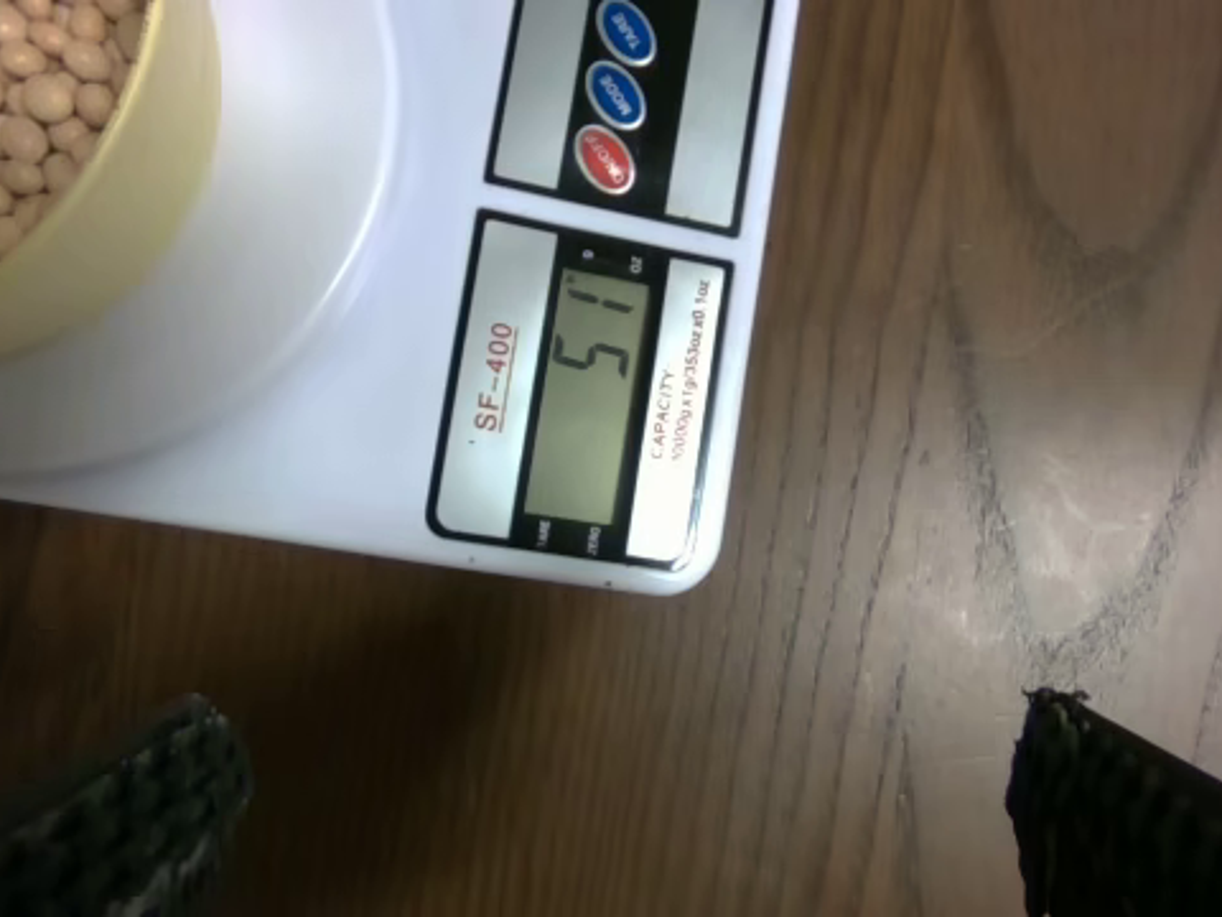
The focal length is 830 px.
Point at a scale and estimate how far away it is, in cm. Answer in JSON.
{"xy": [416, 365], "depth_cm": 16.7}
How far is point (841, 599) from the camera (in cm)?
19.6
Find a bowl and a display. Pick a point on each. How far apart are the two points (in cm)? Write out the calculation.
Bowl: pixel (100, 240), depth ~ 11.8 cm
Display: pixel (591, 370), depth ~ 17.5 cm
Difference across the image ~ 6.9 cm
Depth difference = 17.5 - 11.8 = 5.7 cm
Distance = sqrt(difference across the image**2 + depth difference**2) = sqrt(6.9**2 + 5.7**2) = 8.9 cm
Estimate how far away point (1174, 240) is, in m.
0.21
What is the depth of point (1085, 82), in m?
0.21
